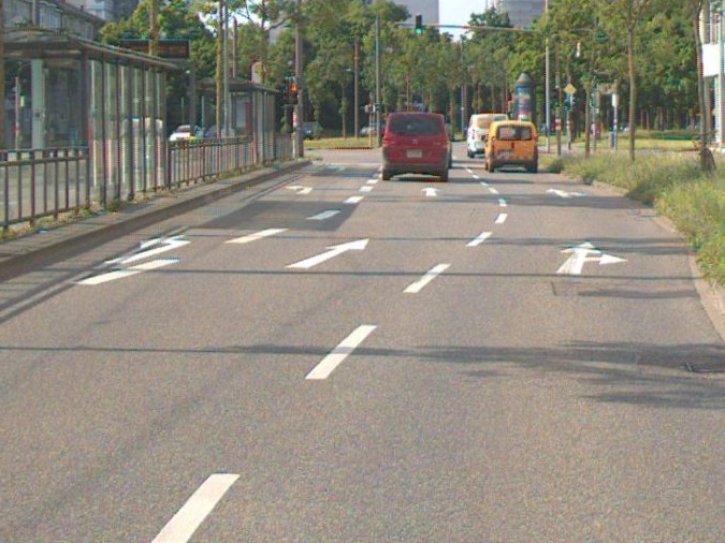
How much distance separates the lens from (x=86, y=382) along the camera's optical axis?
1060 centimetres

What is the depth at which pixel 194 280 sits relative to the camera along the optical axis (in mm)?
17236

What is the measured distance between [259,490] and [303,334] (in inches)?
220

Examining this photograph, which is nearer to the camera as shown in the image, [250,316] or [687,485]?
[687,485]

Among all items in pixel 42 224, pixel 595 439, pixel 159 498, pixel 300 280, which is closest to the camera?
pixel 159 498

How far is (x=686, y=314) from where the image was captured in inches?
579

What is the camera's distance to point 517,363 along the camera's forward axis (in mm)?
11628

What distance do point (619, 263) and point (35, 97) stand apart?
10.7m

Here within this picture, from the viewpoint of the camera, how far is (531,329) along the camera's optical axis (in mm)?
13606

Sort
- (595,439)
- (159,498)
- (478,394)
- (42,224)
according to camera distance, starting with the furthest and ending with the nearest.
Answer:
(42,224)
(478,394)
(595,439)
(159,498)

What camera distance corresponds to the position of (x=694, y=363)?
12.0 m

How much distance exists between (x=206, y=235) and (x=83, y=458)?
51.4 feet

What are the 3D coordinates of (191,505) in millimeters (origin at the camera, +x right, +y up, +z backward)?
(-683, -897, -7167)

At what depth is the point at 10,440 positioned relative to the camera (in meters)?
8.81

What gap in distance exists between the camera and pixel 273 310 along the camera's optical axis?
48.1 ft

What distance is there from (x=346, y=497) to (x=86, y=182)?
1909cm

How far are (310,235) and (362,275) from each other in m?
6.40

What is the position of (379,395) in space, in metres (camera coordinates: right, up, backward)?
(0.10, -0.69, -10.33)

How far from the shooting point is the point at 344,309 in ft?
48.6

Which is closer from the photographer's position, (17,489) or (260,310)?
(17,489)

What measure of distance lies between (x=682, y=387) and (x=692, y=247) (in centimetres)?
1157

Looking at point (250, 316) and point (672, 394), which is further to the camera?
point (250, 316)

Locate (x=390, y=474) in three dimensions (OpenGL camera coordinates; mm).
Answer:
(129, -878, -8008)
